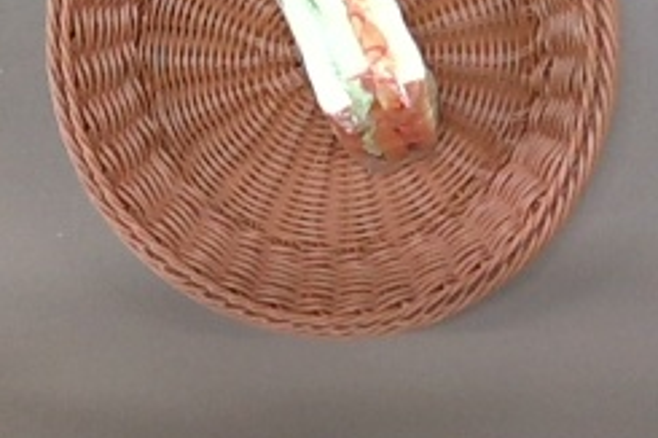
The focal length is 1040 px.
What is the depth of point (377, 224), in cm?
59.2
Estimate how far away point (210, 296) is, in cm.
57.0
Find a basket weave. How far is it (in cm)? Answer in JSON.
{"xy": [202, 143], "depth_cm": 59.0}
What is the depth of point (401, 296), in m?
0.57
